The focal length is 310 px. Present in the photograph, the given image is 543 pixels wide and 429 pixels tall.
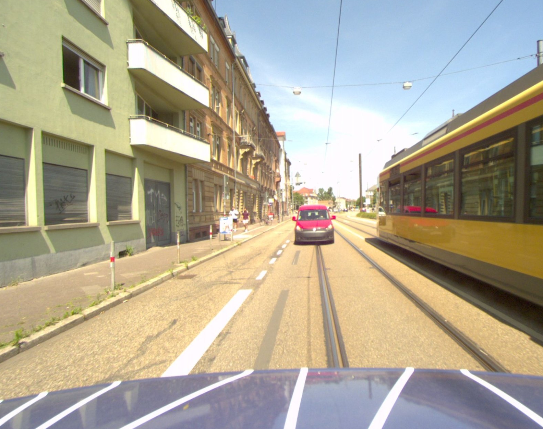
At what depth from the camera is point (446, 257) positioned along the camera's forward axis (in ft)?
19.2

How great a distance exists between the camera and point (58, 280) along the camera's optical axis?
337 inches

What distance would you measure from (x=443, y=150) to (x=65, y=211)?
9.66 m

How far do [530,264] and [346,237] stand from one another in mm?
13250

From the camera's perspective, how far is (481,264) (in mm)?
4570

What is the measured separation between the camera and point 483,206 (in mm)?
4493

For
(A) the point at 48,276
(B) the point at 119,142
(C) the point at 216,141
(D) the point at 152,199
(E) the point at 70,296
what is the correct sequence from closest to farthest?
1. (E) the point at 70,296
2. (A) the point at 48,276
3. (B) the point at 119,142
4. (D) the point at 152,199
5. (C) the point at 216,141

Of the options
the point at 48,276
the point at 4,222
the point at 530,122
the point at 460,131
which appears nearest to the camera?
the point at 530,122

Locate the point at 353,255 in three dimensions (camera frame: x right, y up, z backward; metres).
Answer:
(2.93, -1.43, -10.71)

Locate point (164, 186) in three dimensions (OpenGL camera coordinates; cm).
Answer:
(-475, 126, -1484)

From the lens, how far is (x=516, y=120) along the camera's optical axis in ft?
12.2

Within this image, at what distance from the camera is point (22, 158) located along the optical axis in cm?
787

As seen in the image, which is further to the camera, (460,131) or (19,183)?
(19,183)

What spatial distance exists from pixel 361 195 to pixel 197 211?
49.4 meters

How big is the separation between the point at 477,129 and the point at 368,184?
72029mm

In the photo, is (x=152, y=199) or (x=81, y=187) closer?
(x=81, y=187)

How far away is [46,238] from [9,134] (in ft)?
8.15

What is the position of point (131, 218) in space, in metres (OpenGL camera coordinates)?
(-5.04, -0.13, -12.16)

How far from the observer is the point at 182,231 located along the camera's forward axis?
16.1 metres

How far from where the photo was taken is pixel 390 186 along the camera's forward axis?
460 inches

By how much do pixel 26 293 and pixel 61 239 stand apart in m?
1.77

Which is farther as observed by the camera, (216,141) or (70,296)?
(216,141)

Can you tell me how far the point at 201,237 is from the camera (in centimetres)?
1853
